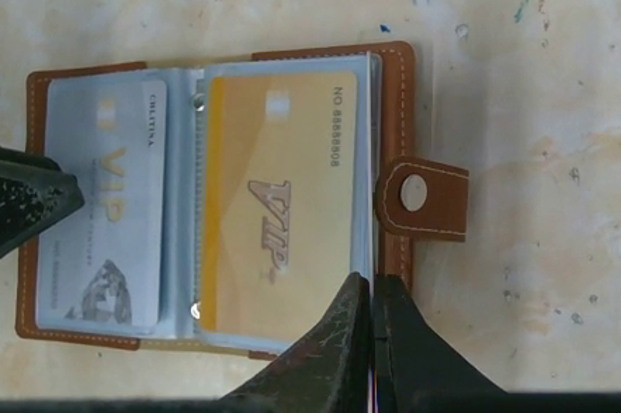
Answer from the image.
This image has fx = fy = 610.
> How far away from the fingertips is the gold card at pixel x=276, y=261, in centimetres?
Around 5.7 centimetres to the gold card at pixel x=276, y=261.
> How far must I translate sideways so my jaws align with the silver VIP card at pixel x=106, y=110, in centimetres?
10.1 centimetres left or so.
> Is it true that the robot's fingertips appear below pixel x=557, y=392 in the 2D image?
No.
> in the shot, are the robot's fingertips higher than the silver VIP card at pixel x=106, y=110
No.
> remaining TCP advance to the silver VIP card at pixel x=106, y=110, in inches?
The silver VIP card at pixel x=106, y=110 is 3.5 inches ahead.
